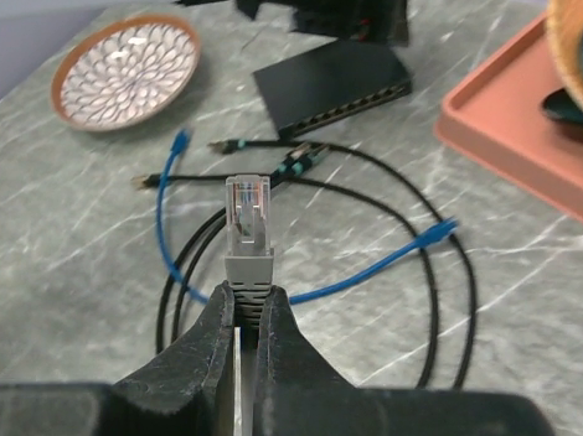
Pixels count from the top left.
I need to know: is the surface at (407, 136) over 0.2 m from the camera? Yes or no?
yes

